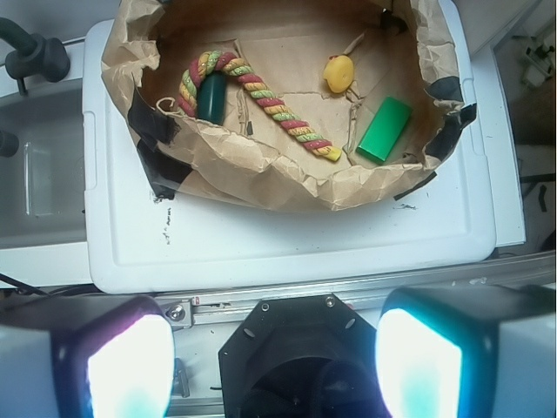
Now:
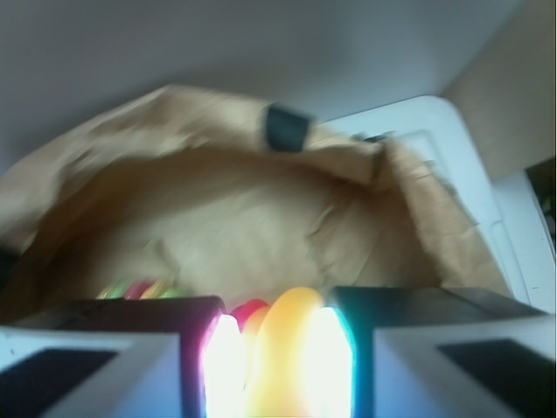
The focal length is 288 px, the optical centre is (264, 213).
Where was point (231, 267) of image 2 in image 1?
[286, 69]
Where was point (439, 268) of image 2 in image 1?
[416, 22]
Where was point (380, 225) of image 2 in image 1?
[390, 64]
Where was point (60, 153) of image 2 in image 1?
out of view
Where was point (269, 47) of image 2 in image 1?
out of view
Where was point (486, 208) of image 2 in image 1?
[463, 73]
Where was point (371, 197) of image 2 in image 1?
[388, 45]
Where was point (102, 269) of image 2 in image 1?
[199, 53]
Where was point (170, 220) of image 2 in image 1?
[251, 32]
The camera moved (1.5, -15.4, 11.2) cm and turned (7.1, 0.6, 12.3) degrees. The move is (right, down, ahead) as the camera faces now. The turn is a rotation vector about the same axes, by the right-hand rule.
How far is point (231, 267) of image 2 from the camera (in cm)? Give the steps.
In image 1: (286, 69)
Lens distortion: small
Corrected for the turn = (286, 69) rotated by (-7.1, -0.6, -12.3) degrees = (256, 110)
Disparity in y = 110 - 267 = -157 px
Pixels from centre = 110 - 213 = -103 px
Depth = (focal length * move down - pixels from centre * move ahead) / disparity = (288 * (-15.4) - (-103) * 11.2) / (-157) = (-4435.2 - (-1153.6)) / (-157) = -3281.6 / (-157) = 20.9 cm
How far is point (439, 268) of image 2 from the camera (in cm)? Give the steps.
In image 1: (416, 22)
Lens distortion: too large to triangulate
Estimated depth: about 10.2 cm
